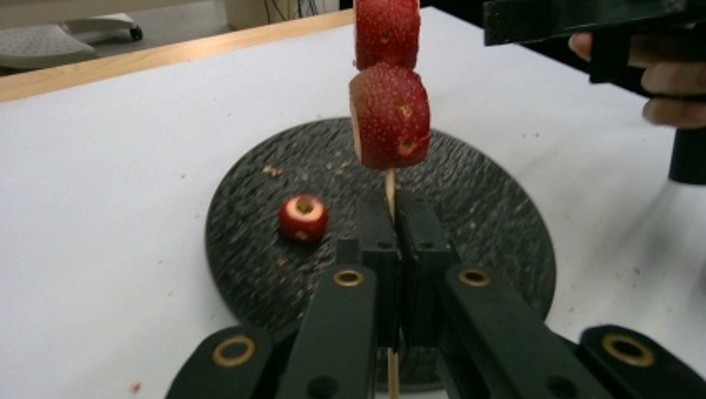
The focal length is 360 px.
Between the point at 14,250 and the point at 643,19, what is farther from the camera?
the point at 14,250

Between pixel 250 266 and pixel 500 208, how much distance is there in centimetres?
16.6

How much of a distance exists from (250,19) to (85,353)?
1.80m

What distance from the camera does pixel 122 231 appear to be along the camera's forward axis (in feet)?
0.73

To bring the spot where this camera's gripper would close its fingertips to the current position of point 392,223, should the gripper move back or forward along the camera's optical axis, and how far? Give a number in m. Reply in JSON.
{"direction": "back", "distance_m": 0.028}

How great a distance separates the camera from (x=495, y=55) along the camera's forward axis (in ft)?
1.55

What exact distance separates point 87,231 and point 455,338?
0.783 feet

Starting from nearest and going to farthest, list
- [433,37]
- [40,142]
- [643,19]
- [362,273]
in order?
[362,273]
[643,19]
[40,142]
[433,37]

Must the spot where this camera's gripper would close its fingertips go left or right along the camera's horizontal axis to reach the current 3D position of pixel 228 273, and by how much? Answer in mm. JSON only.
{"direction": "left", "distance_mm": 74}

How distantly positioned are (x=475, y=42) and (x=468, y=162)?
0.31 m

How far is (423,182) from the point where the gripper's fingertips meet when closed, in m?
0.16

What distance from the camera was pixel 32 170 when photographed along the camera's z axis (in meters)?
0.25

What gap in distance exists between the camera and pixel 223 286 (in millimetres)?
178

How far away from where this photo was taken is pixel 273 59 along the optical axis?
404 mm

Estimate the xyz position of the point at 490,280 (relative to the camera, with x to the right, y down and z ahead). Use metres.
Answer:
(0.026, 0.016, 0.070)

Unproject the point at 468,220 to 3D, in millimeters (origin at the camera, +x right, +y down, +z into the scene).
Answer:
(77, 14, 242)

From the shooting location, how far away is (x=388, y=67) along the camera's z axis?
84 mm

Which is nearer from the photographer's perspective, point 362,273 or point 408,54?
point 362,273

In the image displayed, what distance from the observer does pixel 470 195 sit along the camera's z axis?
0.26m

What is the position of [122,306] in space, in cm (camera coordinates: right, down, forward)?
(-12.2, 5.7, 19.0)

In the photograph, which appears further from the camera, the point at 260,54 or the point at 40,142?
the point at 260,54

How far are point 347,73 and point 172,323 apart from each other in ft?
1.00

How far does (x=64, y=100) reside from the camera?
0.31 meters

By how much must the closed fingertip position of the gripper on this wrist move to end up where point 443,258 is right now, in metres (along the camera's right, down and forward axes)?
(0.009, 0.005, -0.038)

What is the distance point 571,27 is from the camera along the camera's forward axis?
0.601 feet

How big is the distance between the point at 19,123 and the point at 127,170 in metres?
0.11

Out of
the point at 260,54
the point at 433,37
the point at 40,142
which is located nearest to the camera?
the point at 40,142
